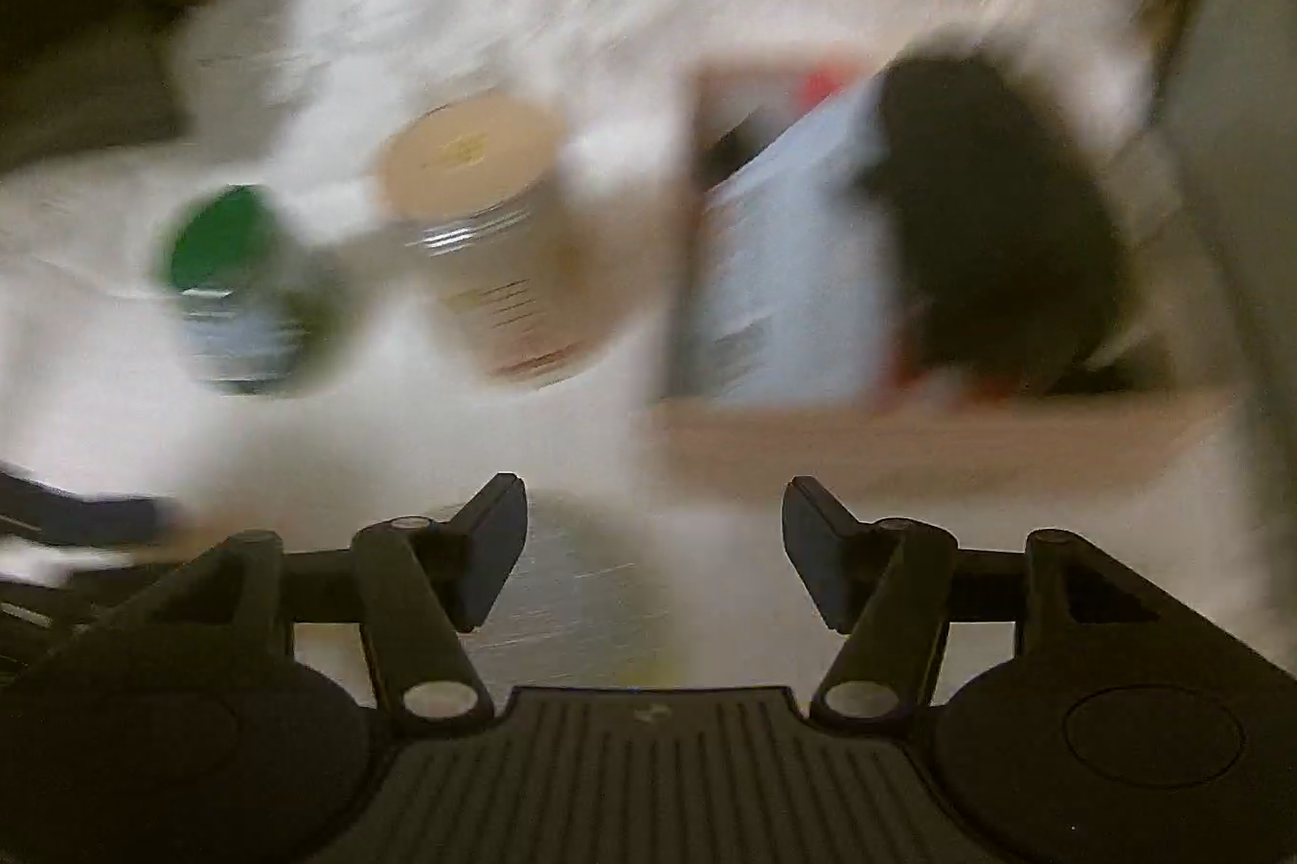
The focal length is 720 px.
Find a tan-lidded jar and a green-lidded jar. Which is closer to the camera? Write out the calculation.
Tan-lidded jar: pixel (469, 173), depth ~ 24.2 cm
Green-lidded jar: pixel (257, 299), depth ~ 27.0 cm
Comparison: 24.2 < 27.0
Answer: tan-lidded jar
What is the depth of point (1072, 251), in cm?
20.5
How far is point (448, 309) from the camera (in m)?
0.276
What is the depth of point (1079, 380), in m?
0.210
